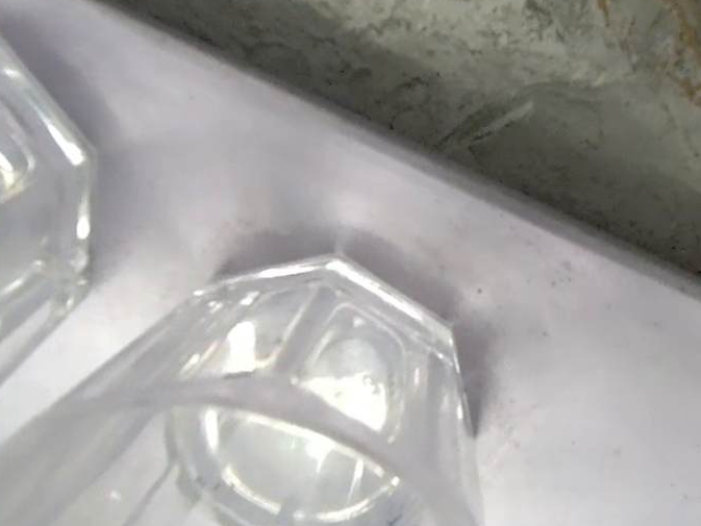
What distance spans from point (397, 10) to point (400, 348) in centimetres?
5.7

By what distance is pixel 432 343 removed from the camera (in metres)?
0.136

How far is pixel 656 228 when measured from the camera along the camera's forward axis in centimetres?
12.5

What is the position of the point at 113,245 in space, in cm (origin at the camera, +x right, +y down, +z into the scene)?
(-4.1, -0.3, 14.1)

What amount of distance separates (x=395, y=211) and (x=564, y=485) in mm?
65

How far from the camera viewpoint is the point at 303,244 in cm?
13.4

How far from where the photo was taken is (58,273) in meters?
0.139

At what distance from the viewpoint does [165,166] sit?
0.134m

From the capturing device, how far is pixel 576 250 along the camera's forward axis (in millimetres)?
126

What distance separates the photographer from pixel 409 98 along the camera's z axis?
0.126 metres

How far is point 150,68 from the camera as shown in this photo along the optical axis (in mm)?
127

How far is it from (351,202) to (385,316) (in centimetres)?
2.1

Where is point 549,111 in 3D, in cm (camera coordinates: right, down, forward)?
(3.6, -2.6, 12.2)

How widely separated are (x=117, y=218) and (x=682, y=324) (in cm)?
10.7

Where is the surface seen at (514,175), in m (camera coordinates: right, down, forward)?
(0.031, -0.015, 0.127)

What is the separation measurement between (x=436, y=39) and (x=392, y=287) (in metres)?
0.043

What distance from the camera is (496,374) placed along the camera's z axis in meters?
0.137
